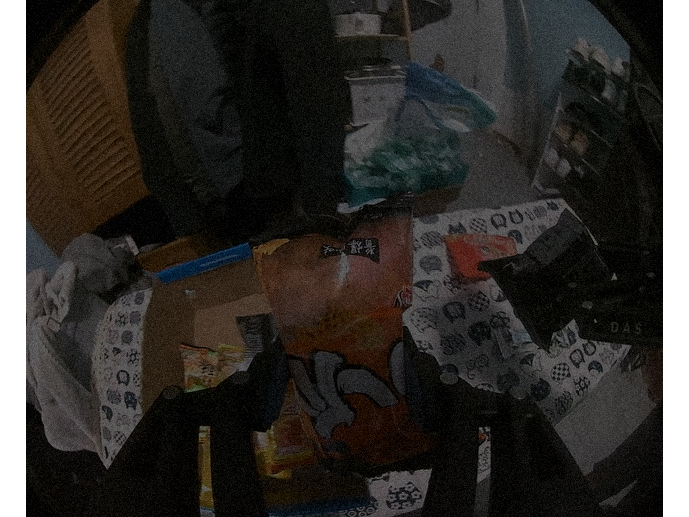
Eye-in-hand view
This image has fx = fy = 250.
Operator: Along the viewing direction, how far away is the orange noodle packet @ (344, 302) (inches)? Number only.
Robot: 3.7
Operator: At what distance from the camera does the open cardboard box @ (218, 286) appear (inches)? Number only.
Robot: 13.1
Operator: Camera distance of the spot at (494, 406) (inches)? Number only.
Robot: 2.4
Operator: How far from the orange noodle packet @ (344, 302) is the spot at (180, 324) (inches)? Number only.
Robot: 13.2
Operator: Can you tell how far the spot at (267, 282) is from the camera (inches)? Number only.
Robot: 3.9
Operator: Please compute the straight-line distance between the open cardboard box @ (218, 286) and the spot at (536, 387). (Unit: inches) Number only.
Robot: 19.4
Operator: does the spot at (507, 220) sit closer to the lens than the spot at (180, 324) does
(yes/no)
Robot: no
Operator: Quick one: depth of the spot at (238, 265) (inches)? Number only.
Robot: 12.2
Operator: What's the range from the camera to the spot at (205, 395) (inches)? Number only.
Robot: 2.7
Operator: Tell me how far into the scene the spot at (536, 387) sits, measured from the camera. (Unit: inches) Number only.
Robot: 9.2
